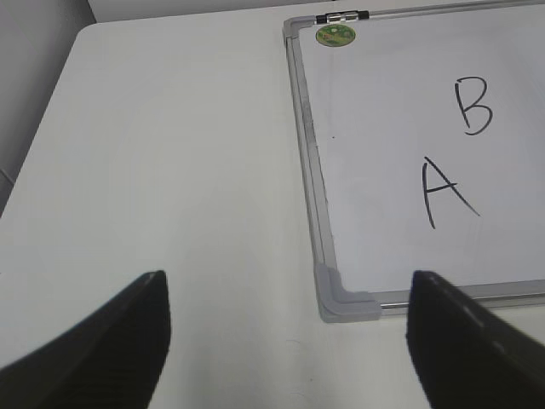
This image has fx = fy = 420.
1. Give the depth of the surface at 4,247 relative to the camera. Use mm. No need to be exact. Format: JSON
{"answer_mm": 410}
2. Find the distance between the surface at 203,73 and the camera. Use mm. No need to be exact. Format: JSON
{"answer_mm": 567}
3. Looking at this photo, what's the depth of the surface at 49,192 (mm)? No need to be exact. Format: JSON
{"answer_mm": 451}
4. Is it the surface at 479,149 or the surface at 87,114 that's closer to the camera? Format: JSON
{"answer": "surface at 479,149"}
5. How much distance lies between the surface at 87,114 and the surface at 479,149, point to point (mm)? No need to be exact. Format: JSON
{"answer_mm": 460}
6. The surface at 169,83 is how far from the camera (mm)? No need to be exact. Format: JSON
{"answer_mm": 559}
7. 1000 millimetres — is the surface at 279,129 closer than that to the camera? Format: JSON
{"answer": true}
8. How far is the surface at 49,192 from the surface at 4,247 (mm)? No need to be exact. Format: JSON
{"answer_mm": 70}
